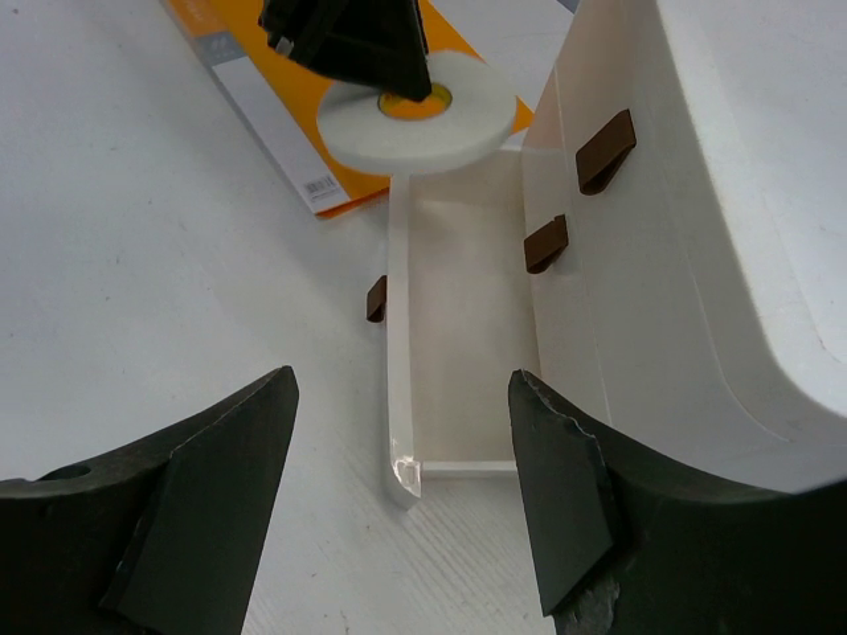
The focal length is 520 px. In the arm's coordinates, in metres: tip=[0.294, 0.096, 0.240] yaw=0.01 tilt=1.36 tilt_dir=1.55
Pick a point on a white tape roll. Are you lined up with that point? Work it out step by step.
White tape roll: pixel (372, 142)
Going straight down, the gripper lands at: (368, 499)
Offset right in the image ≈ -0.013 m
Offset up in the image ≈ 0.154 m
Image right, in the arm's axes = (cos(yaw), sin(yaw)) = (cos(0.01), sin(0.01)) = (1.000, 0.010)
Image up, in the arm's axes = (-sin(yaw), cos(yaw)) = (-0.010, 1.000)
Move = offset right × image right + offset up × image up = -0.013 × (1.000, 0.010) + 0.154 × (-0.010, 1.000) = (-0.015, 0.154) m
New position = tip + move = (0.294, 0.096) + (-0.015, 0.154) = (0.279, 0.250) m
Length of the move = √((-0.015)² + 0.154²) = 0.155 m
Lined up (within 0.02 m)? 0.155 ≥ 0.02, so no
